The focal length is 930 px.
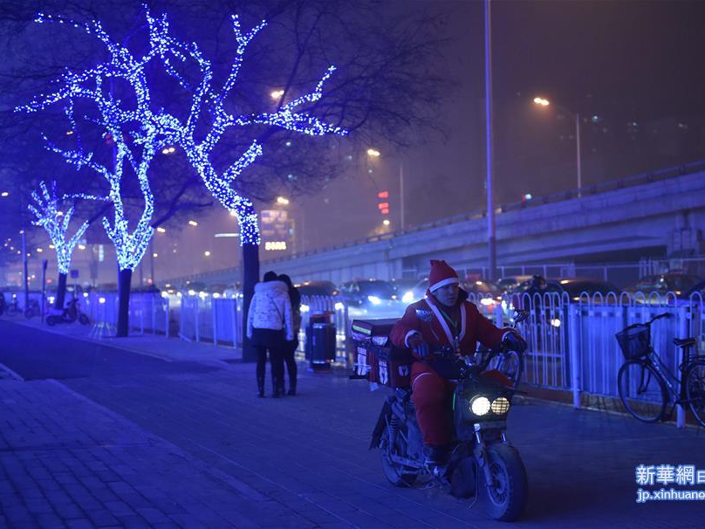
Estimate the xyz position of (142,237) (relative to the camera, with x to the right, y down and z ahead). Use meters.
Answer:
(-6.57, -0.86, 29.25)

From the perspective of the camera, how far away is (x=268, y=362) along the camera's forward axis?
18.6m

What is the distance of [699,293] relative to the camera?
1036 centimetres

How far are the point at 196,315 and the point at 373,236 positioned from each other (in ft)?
149

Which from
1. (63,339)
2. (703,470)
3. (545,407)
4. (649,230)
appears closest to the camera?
(703,470)

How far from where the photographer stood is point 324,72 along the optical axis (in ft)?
64.3

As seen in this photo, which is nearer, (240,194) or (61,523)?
(61,523)

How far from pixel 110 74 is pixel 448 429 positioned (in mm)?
16426

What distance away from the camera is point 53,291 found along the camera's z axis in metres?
60.6

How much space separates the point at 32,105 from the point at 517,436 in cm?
1395

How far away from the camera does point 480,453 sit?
21.3 ft

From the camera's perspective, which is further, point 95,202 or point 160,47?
point 95,202

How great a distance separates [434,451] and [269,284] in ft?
23.3

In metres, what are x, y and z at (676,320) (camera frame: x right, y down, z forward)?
(3.65, 0.63, 10.49)

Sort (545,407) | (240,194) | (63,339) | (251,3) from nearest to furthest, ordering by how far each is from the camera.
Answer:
(545,407), (251,3), (240,194), (63,339)

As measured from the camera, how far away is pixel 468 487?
22.4 feet

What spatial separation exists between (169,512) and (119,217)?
75.9ft

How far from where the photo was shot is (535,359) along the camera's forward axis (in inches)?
535

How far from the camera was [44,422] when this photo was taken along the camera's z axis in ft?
35.9

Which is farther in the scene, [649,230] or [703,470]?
[649,230]

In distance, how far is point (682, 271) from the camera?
37962 mm

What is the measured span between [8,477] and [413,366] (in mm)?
3591

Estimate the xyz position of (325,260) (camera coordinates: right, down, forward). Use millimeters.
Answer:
(-2187, -322, 76756)
